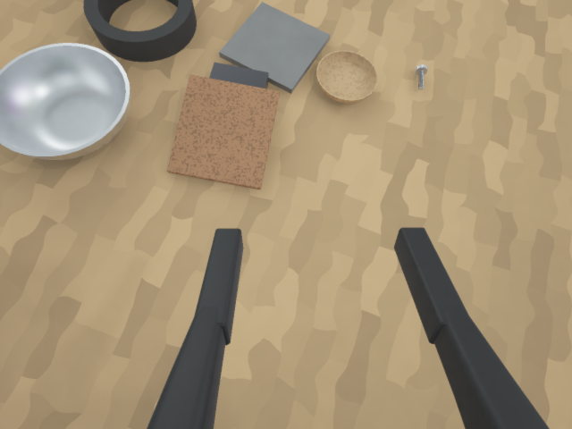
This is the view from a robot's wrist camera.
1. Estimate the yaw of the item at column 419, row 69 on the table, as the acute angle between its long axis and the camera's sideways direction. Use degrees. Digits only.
81
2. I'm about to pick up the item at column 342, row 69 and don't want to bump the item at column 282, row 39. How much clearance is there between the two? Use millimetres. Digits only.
10
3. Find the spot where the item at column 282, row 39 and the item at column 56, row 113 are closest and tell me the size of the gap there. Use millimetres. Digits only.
94
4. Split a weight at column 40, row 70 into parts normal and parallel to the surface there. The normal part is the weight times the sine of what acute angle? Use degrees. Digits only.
29
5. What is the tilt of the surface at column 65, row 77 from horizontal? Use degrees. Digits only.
44
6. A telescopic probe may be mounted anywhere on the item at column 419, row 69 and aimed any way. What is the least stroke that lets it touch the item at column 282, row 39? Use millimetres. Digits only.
96
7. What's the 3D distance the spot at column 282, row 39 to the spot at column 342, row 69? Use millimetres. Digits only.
70
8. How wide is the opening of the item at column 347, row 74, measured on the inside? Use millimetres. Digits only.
59
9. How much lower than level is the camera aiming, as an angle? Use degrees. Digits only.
71
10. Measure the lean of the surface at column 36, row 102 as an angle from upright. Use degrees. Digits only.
51
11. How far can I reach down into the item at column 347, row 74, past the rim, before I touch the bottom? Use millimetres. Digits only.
9
